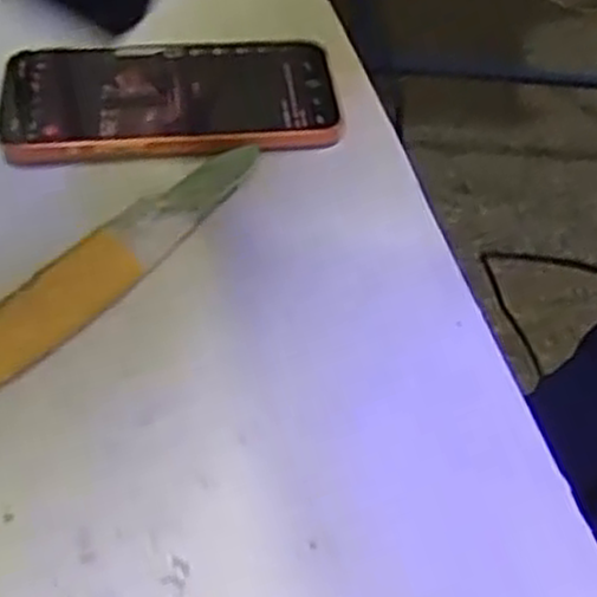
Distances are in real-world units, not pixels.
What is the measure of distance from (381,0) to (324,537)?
4.883ft

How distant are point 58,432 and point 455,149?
1247 mm

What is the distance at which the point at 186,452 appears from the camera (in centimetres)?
33.6

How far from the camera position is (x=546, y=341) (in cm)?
127.4

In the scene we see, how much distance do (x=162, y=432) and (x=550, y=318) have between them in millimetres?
1029

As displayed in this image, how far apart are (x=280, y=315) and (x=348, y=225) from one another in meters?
0.06

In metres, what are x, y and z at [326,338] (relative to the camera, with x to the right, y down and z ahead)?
(0.012, 0.017, 0.372)

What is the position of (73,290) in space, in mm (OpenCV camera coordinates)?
(-87, -3, 357)

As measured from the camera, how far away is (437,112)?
4.905 ft

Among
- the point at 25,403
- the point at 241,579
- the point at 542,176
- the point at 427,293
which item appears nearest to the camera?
the point at 241,579

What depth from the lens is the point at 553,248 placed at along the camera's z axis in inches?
54.96

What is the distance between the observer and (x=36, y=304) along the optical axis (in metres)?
0.35

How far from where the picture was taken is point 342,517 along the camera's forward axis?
1.047 feet

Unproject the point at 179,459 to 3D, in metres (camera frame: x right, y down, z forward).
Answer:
(-0.043, 0.058, 0.333)

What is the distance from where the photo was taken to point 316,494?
324mm

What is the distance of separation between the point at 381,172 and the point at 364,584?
0.20 metres

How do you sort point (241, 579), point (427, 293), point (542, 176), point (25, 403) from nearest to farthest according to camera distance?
point (241, 579) < point (25, 403) < point (427, 293) < point (542, 176)

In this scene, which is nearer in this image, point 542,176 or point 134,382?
point 134,382

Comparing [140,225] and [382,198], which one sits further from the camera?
[382,198]

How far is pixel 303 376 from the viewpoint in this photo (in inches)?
14.21

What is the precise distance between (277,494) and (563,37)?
5.149 ft

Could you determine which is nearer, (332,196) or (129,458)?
(129,458)

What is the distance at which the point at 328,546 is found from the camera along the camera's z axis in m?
0.31
